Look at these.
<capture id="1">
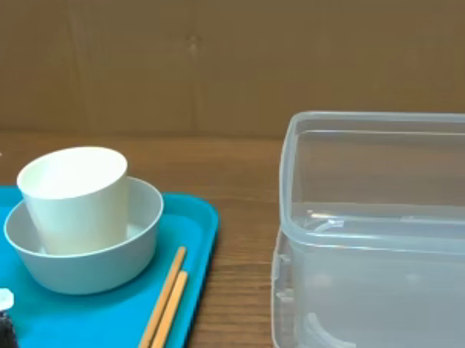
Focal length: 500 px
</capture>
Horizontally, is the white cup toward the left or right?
left
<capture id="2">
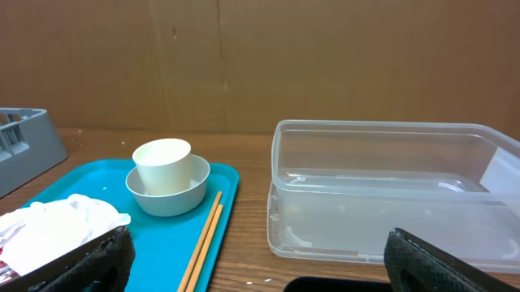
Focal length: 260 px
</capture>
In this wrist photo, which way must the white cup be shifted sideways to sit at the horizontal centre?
right
